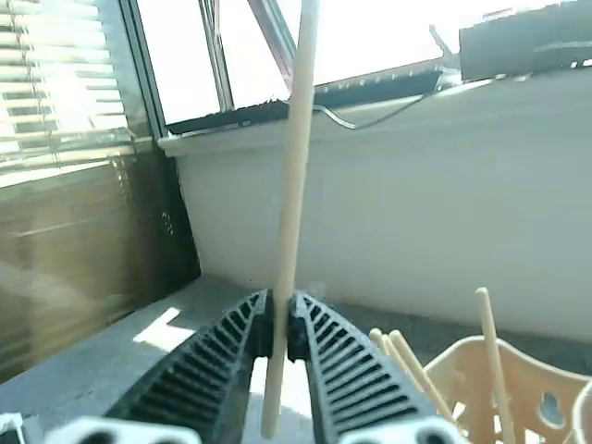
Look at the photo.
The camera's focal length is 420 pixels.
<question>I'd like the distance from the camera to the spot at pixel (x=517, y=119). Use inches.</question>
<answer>16.5 in.</answer>
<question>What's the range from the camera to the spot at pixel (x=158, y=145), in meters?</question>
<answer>0.814 m.</answer>
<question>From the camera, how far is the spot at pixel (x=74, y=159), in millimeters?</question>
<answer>713 mm.</answer>
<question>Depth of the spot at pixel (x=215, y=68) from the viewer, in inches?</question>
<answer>34.9 in.</answer>
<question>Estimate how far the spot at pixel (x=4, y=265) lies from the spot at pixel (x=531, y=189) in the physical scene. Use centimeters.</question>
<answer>72.2 cm.</answer>
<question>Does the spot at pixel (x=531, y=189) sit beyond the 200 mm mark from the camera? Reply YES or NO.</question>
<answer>YES.</answer>
